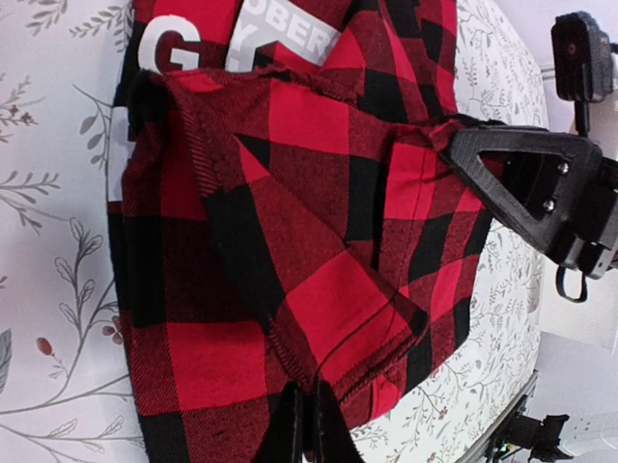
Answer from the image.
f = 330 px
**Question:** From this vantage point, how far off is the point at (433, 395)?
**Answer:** About 0.270 m.

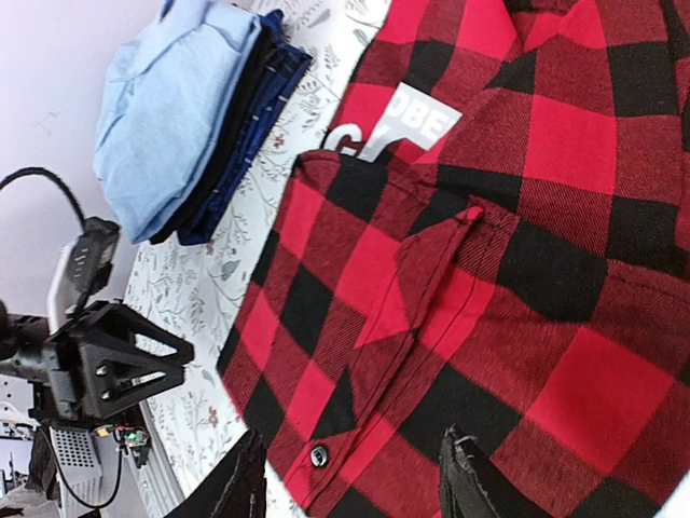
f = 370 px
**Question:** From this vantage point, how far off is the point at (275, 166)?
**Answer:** About 0.296 m.

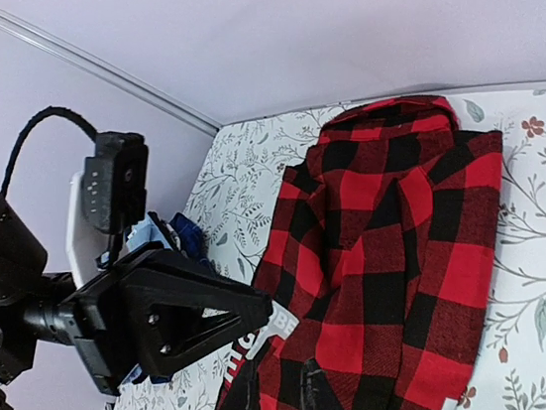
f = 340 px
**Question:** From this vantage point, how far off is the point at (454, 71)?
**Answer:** About 0.260 m.

